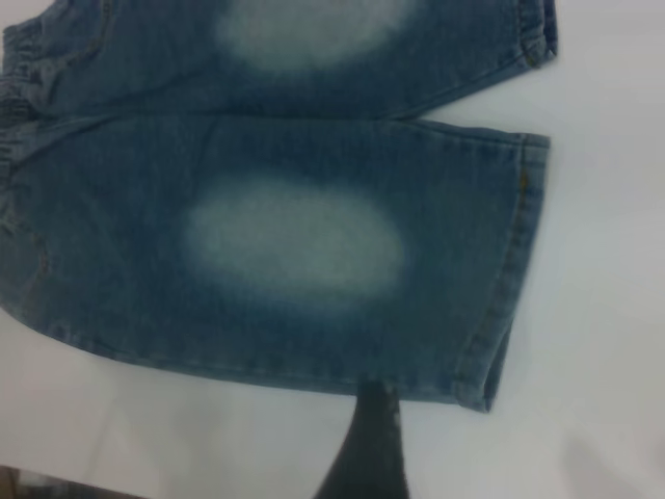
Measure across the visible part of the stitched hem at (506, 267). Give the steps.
Physical span ≈ 18.7 cm
Endpoints: (469, 408), (542, 137)
Apparent span = sqrt((542 - 469)^2 + (408 - 137)^2) = 281 px
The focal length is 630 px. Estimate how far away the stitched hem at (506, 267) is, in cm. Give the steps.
Distance = focal length * physical span / apparent span = 630 * 18.7 / 281 = 41.9 cm
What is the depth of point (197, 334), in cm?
48.4
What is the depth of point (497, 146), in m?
0.439
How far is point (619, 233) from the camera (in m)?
0.403
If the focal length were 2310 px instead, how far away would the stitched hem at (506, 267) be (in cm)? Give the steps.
Distance = focal length * physical span / apparent span = 2310 * 18.7 / 281 = 153.7 cm
